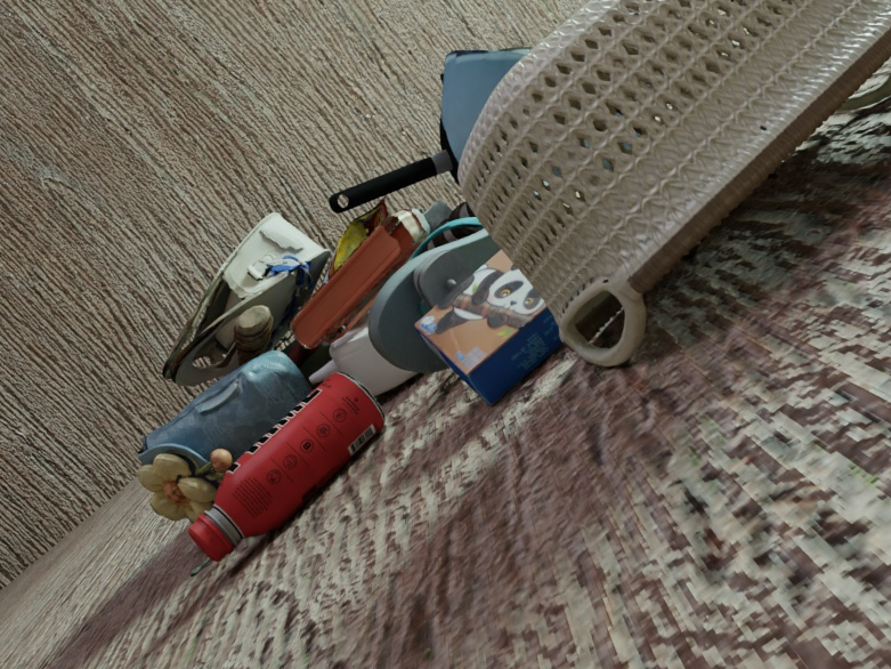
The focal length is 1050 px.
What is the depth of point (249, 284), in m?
1.066
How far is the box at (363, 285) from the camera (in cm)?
93.6
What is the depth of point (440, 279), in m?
0.858
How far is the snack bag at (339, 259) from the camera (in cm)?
109.0
